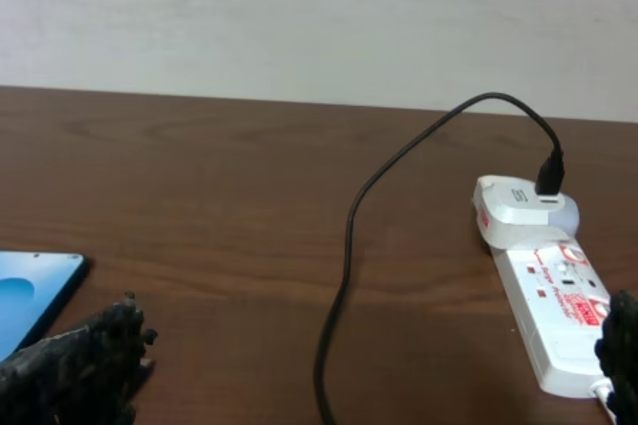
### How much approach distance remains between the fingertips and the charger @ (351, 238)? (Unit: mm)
257

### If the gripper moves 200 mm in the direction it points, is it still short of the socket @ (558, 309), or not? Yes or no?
no

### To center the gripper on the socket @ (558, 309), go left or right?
right

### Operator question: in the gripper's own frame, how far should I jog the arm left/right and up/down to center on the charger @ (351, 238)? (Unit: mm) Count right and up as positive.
(-10, -133)

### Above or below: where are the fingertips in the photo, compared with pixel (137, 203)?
below

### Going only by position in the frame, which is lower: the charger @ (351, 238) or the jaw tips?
the jaw tips

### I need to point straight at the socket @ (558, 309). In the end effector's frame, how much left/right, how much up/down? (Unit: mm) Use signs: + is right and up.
(124, -125)

